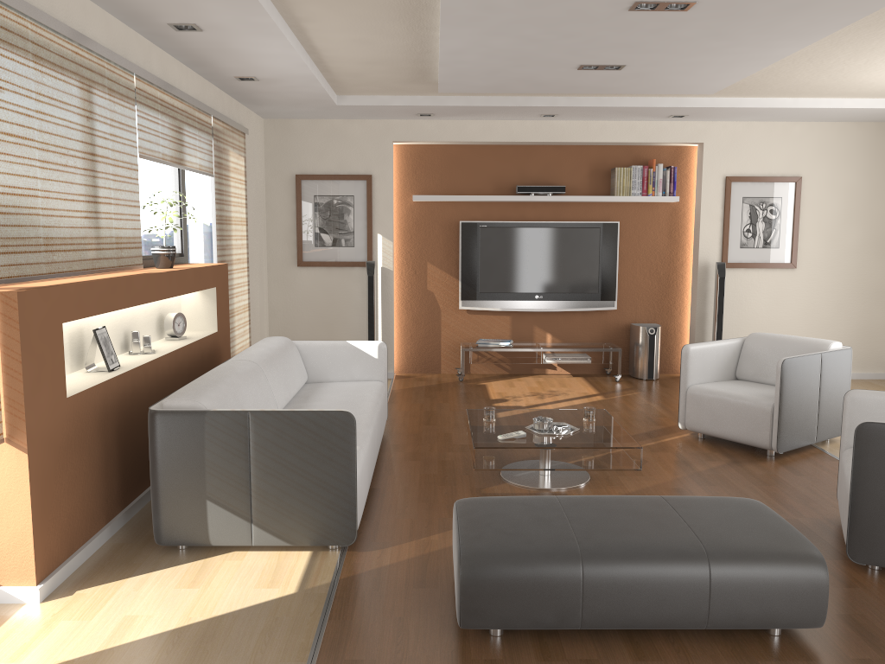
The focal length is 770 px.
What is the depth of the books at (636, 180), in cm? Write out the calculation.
Endpoints: (637, 165), (636, 196)
Actual size ≈ 30.5 cm
Size in pixels = √((637 − 636)² + (196 − 165)²) = 31 px
Distance = focal length × actual size / size in pixels = 770 × 30.5 / 31 = 757.6 cm
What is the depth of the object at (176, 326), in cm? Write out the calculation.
Endpoints: (176, 312), (176, 338)
Actual size ≈ 16.6 cm
Size in pixels = 338 − 312 = 26 px
Distance = focal length × actual size / size in pixels = 770 × 16.6 / 26 = 491.6 cm
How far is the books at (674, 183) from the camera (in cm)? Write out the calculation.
Endpoints: (674, 166), (674, 196)
Actual size ≈ 29.1 cm
Size in pixels = 196 − 166 = 30 px
Distance = focal length × actual size / size in pixels = 770 × 29.1 / 30 = 746.9 cm
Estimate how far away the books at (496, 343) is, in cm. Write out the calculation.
Endpoints: (476, 342), (512, 343)
Actual size ≈ 36.0 cm
Size in pixels = √((512 − 476)² + (343 − 342)²) = 36 px
Distance = focal length × actual size / size in pixels = 770 × 36.0 / 36 = 770.0 cm
